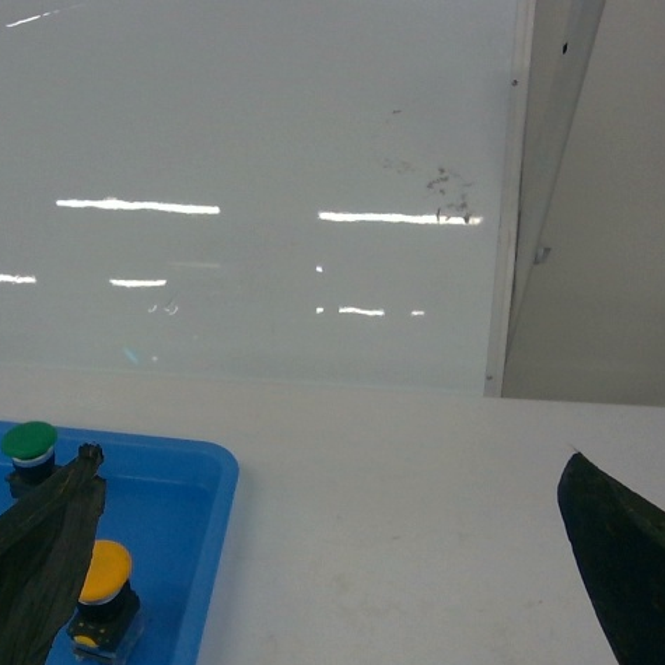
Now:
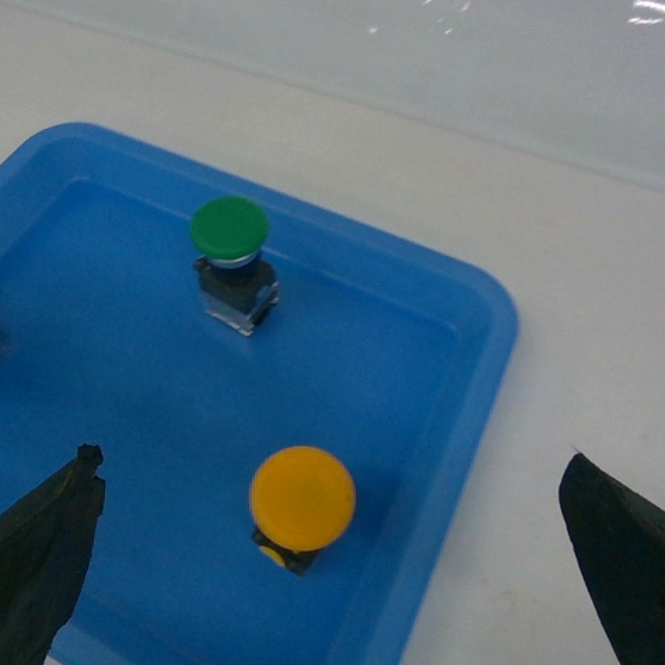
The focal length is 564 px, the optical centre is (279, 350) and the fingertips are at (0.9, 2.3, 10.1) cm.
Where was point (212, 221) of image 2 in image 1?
[15, 437]
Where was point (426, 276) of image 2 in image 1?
[176, 456]
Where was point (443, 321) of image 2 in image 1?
[195, 484]
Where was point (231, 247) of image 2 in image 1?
[31, 449]
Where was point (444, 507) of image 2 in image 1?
[207, 582]
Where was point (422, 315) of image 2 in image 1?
[179, 484]
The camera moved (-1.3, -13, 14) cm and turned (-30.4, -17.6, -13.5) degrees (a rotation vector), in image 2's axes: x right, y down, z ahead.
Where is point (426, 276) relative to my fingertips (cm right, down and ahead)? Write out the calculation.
In image 1: (176, 456)
Lens distortion: small
Corrected for the turn = (176, 456) rotated by (30.4, 17.6, 13.5) degrees = (367, 141)
Shift in y = 141 - 276 = -135 px
Pixels from centre = 141 - 350 = -209 px
Depth = (focal length * move down - pixels from centre * move ahead) / shift = (564 * (-13) - (-209) * 14) / (-135) = (-7332 - (-2926)) / (-135) = -4406 / (-135) = 32.6 cm
Right of the camera = (x - centre x) * depth / focal length = (426 - 279) * 32.6 / 564 = 8.5 cm
Down from the camera = (y - centre y) * depth / focal length = (276 - 350) * 32.6 / 564 = -4.3 cm
Offset = (right, down, depth) - fingertips = (8.5, -4.3, 32.6) - (0.9, 2.3, 10.1) = (7.6, -6.6, 22.5) cm
Between the fingers? no
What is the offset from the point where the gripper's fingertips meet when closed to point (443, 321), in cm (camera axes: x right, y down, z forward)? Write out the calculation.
In image 1: (195, 484)
Lens distortion: small
Corrected for the turn = (195, 484) rotated by (30.4, 17.6, 13.5) degrees = (380, 175)
Shift in y = 175 - 321 = -146 px
Pixels from centre = 175 - 350 = -175 px
Depth = (focal length * move down - pixels from centre * move ahead) / shift = (564 * (-13) - (-175) * 14) / (-146) = (-7332 - (-2450)) / (-146) = -4882 / (-146) = 33.4 cm
Right of the camera = (x - centre x) * depth / focal length = (443 - 279) * 33.4 / 564 = 9.7 cm
Down from the camera = (y - centre y) * depth / focal length = (321 - 350) * 33.4 / 564 = -1.7 cm
Offset = (right, down, depth) - fingertips = (9.7, -1.7, 33.4) - (0.9, 2.3, 10.1) = (8.8, -4.0, 23.3) cm
Between the fingers? no
